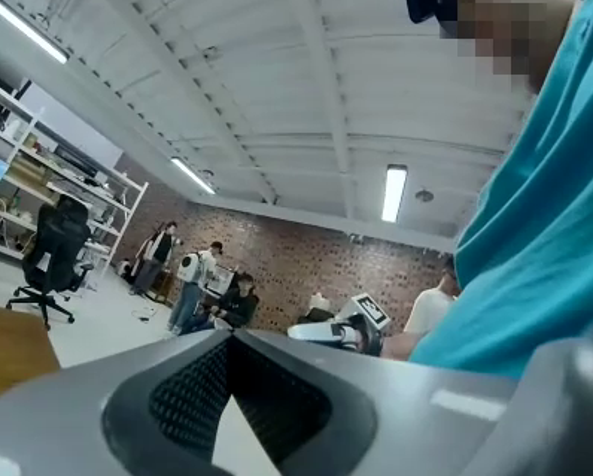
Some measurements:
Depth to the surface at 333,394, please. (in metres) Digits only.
0.063

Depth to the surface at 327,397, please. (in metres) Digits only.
0.063

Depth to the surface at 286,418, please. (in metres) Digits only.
0.075

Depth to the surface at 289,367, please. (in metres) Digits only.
0.076

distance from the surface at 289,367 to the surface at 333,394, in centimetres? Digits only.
1.9

